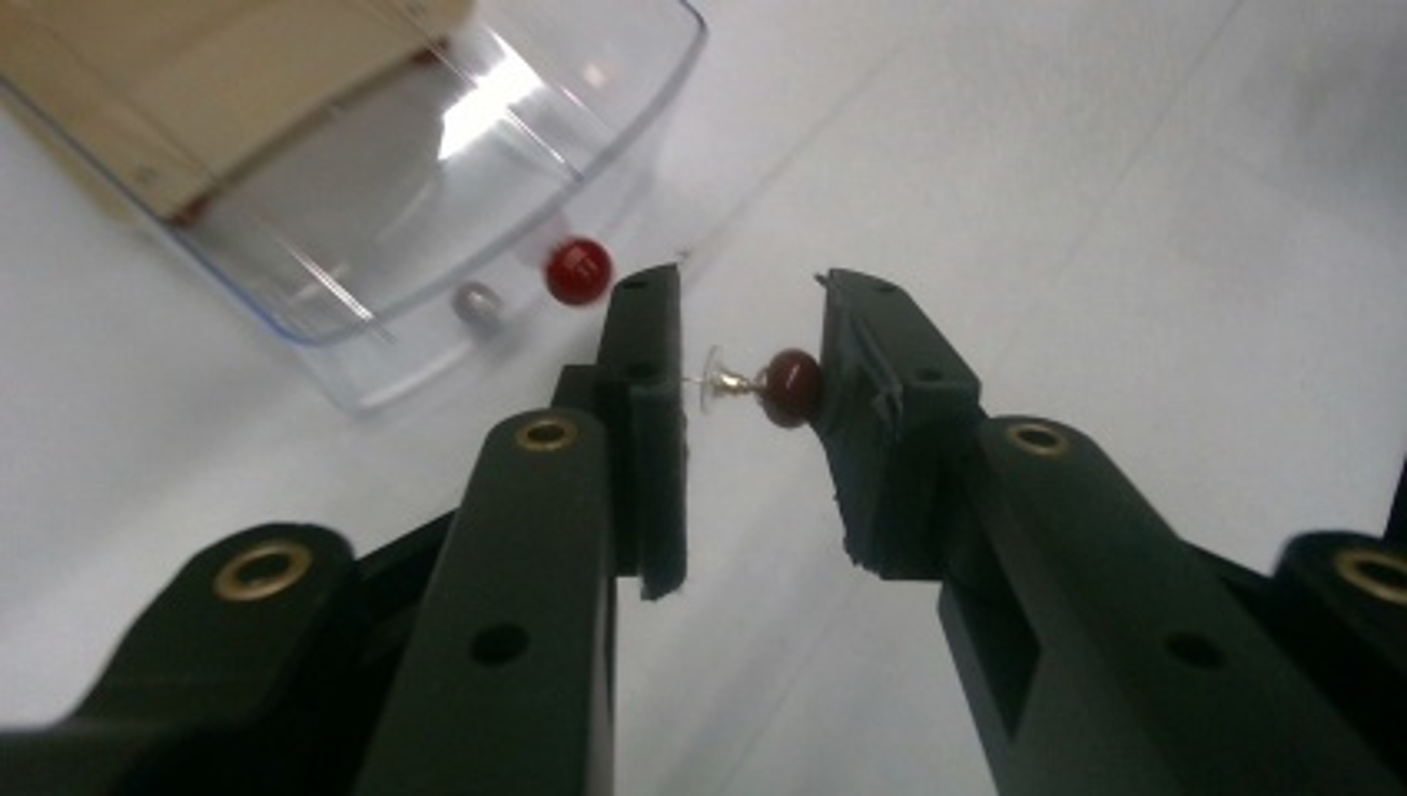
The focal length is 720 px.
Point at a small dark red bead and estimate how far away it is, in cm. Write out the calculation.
Pixel: (794, 373)
Endpoints: (791, 349), (791, 426)
Apparent span = 426 - 349 = 77 px
Physical span ≈ 1.2 cm
Depth = focal length * physical span / apparent span = 720 * 1.2 / 77 = 11.2 cm
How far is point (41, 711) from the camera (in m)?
0.151
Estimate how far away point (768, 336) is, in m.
0.204
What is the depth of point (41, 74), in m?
0.199
